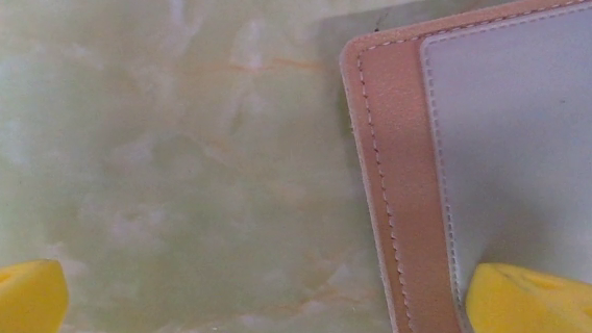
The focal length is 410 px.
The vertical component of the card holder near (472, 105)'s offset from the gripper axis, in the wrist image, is 33 mm up.
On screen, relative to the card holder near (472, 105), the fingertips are lower.
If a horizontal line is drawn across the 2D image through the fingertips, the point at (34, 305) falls below it.
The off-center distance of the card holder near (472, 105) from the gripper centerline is 45 mm to the right.
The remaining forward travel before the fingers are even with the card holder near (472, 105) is 13 mm.
